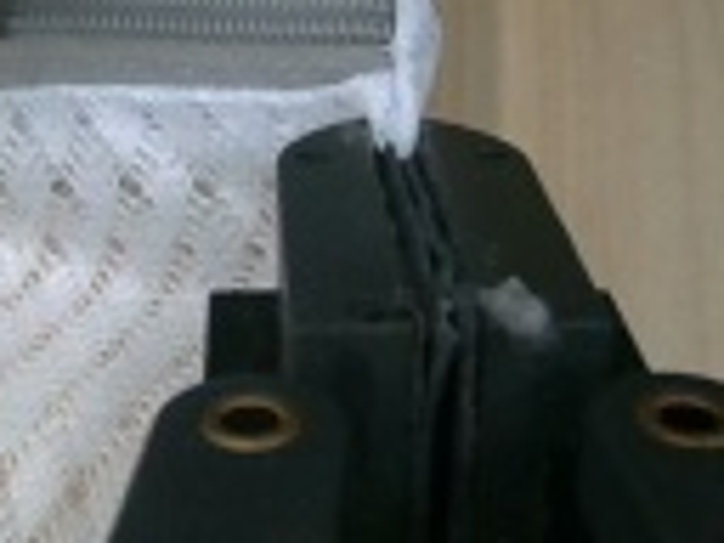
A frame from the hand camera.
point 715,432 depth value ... 7.1 centimetres
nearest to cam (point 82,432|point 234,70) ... point 82,432
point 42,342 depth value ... 10.8 centimetres
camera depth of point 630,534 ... 6.5 centimetres
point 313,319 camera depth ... 7.7 centimetres
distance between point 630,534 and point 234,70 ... 7.5 centimetres
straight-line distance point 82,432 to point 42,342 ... 1.1 centimetres
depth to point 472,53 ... 14.0 centimetres
